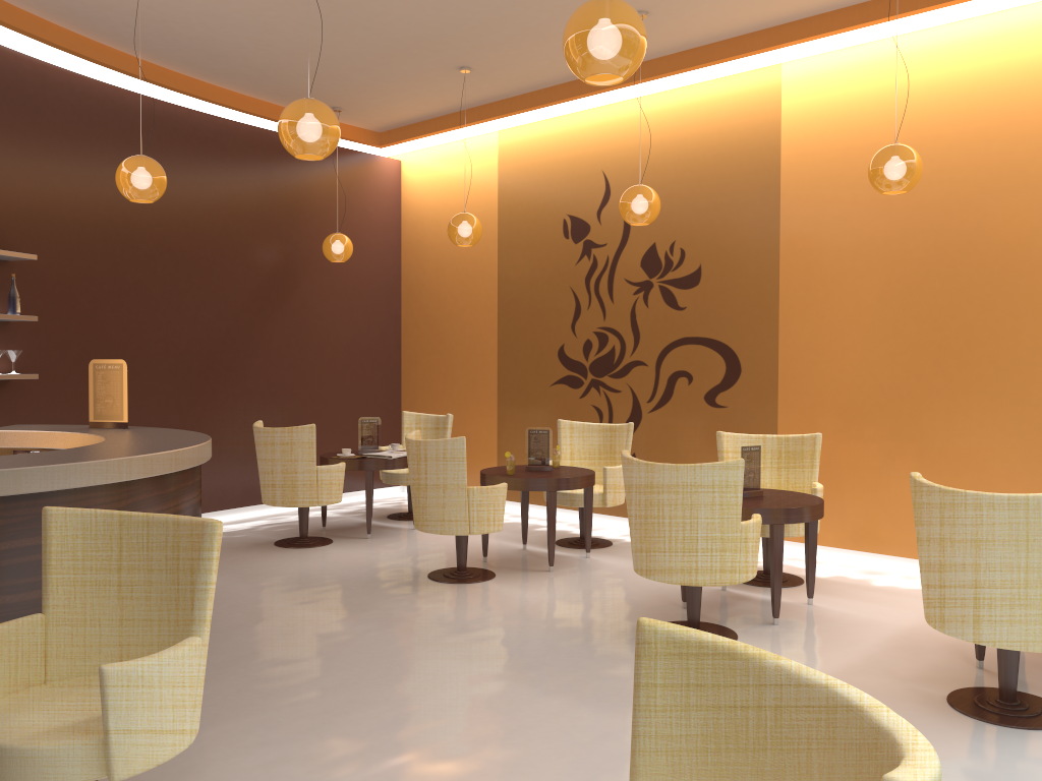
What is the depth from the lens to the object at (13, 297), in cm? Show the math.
Edges: (14, 273), (12, 314)
Real size across the view ≈ 29.7 cm
Size in the image = √((14 − 12)² + (314 − 273)²) = 41 px
Focal length ≈ 900 px
Depth = focal length × real size ÷ size in the image = 900 × 29.7 ÷ 41 = 652.0 cm
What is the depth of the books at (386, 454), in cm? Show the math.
Edges: (361, 453), (406, 455)
Real size across the view ≈ 39.9 cm
Size in the image = √((406 − 361)² + (455 − 453)²) = 45 px
Depth = focal length × real size ÷ size in the image = 900 × 39.9 ÷ 45 = 798.0 cm
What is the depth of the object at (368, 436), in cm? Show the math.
Edges: (369, 416), (370, 452)
Real size across the view ≈ 32.3 cm
Size in the image = √((370 − 369)² + (452 − 416)²) = 36 px
Depth = focal length × real size ÷ size in the image = 900 × 32.3 ÷ 36 = 807.5 cm
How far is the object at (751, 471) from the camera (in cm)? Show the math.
Edges: (750, 445), (751, 496)
Real size across the view ≈ 31.5 cm
Size in the image = √((751 − 750)² + (496 − 445)²) = 51 px
Depth = focal length × real size ÷ size in the image = 900 × 31.5 ÷ 51 = 555.9 cm
